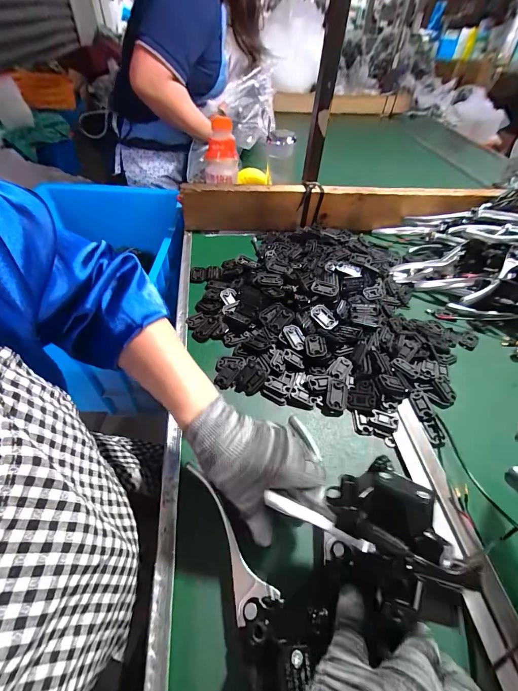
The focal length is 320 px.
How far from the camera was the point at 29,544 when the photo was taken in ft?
0.52

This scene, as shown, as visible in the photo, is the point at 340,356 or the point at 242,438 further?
the point at 340,356

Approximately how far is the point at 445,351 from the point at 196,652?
1.503ft

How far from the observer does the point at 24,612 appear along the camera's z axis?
14.9cm

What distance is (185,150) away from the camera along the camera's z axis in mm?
942

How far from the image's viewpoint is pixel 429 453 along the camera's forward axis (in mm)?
366

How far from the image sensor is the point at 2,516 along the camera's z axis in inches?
5.90

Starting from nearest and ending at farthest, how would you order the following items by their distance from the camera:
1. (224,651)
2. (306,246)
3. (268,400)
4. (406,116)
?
(224,651) < (268,400) < (306,246) < (406,116)

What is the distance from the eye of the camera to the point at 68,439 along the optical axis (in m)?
0.22

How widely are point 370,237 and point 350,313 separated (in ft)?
1.11

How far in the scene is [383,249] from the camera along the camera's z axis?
62.0 cm

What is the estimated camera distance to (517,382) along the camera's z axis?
45.3 centimetres

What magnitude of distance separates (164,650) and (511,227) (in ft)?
2.56

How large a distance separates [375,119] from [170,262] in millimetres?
1553

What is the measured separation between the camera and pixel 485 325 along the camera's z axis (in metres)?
0.52

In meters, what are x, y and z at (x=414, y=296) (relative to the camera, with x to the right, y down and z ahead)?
(0.286, -0.091, 0.579)

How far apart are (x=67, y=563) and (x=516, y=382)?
55.3cm

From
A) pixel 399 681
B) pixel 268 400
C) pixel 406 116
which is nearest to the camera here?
pixel 399 681

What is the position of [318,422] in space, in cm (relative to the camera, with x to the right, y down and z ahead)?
(7.3, 9.5, 38.9)

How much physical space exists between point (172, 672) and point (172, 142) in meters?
1.11

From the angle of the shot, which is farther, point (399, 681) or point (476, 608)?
point (476, 608)

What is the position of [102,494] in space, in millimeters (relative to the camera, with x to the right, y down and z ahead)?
(-118, 112, 236)
